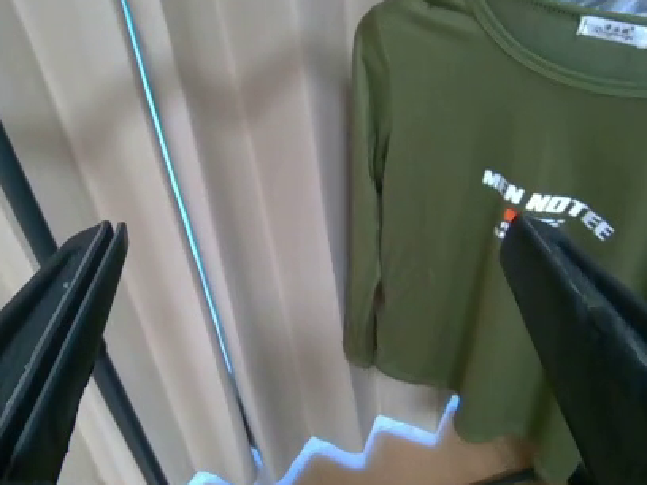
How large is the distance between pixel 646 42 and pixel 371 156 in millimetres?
234

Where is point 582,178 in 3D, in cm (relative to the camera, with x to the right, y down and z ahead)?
(21.2, -5.3, 44.4)

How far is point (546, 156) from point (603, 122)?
48 millimetres

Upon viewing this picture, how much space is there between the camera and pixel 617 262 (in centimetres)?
46.9

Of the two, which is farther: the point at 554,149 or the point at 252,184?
the point at 252,184

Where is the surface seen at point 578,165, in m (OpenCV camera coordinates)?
(0.206, -0.062, 0.440)

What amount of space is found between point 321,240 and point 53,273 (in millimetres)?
547

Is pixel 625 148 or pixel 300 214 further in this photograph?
pixel 300 214

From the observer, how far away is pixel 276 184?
618 mm

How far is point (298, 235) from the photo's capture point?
26.50 inches

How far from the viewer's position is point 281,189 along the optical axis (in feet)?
2.047

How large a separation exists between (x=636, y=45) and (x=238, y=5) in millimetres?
328

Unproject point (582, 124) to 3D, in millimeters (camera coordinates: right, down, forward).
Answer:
(201, -92, 422)

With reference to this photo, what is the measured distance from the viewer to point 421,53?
0.450 m

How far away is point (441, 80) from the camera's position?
455 mm

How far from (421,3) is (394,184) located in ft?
0.557

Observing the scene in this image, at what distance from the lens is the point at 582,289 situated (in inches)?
5.37

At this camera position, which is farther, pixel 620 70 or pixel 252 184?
pixel 252 184

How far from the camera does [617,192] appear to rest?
0.438m

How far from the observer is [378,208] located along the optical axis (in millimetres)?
562

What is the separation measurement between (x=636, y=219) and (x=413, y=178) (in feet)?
0.623
